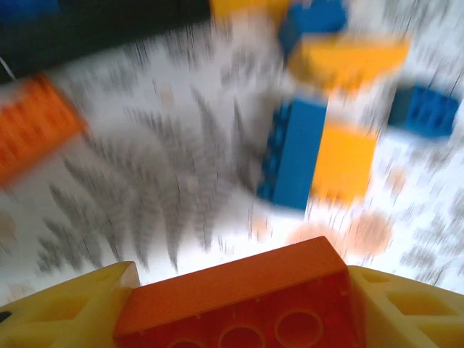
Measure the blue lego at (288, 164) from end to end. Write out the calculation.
Real size: about 5.8 cm
Endpoints: (279, 205), (303, 100)
Apparent size = sqrt((303 - 279)^2 + (205 - 100)^2) = 108 px
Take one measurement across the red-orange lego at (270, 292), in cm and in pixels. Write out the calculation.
Real size: about 6.4 cm
Endpoints: (132, 292), (350, 292)
Apparent size = 350 - 132 = 218 px
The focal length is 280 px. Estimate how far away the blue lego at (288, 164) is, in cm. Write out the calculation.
Distance from the camera = focal length * real size / apparent size = 280 * 5.8 / 108 = 15.0 cm
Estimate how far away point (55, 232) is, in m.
0.170
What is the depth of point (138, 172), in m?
0.175
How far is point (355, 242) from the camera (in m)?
0.187
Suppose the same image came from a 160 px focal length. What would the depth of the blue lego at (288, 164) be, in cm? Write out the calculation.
Distance from the camera = focal length * real size / apparent size = 160 * 5.8 / 108 = 8.6 cm
